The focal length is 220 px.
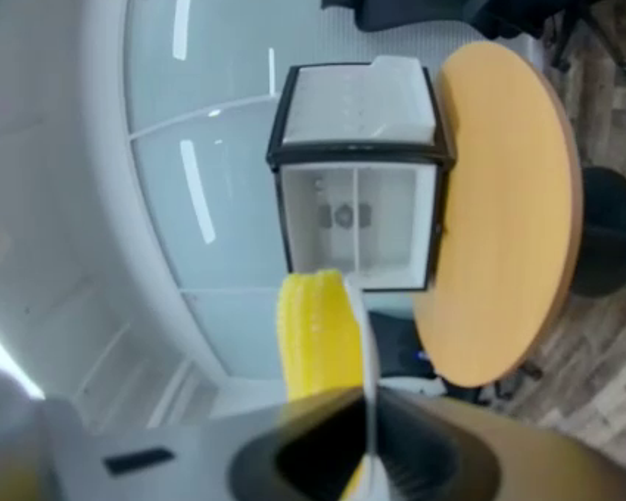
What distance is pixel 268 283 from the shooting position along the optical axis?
1.462 metres

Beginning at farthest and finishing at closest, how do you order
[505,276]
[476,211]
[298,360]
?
[476,211], [505,276], [298,360]

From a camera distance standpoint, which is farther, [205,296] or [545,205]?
[205,296]

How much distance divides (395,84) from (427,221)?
40.6 cm

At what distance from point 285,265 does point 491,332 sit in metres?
1.186

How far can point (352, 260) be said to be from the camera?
85.6 centimetres

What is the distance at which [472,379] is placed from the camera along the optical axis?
351 mm

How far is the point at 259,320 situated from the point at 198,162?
110.9 centimetres

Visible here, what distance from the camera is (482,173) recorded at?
35.6cm

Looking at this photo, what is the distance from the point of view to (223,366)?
79.35 inches

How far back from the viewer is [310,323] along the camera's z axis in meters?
0.117

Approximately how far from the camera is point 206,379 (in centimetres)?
216.0

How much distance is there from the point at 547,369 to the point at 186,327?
8.457ft

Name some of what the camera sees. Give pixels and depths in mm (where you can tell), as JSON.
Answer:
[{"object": "small black fridge", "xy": [358, 190]}, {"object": "corn", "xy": [314, 338], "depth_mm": 115}]

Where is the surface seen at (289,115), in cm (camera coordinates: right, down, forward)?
(-7.5, -36.3, 57.8)

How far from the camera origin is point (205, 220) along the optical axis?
4.387 feet

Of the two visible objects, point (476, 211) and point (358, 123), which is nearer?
point (476, 211)

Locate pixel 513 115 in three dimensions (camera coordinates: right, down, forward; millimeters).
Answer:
(300, -234, 240)
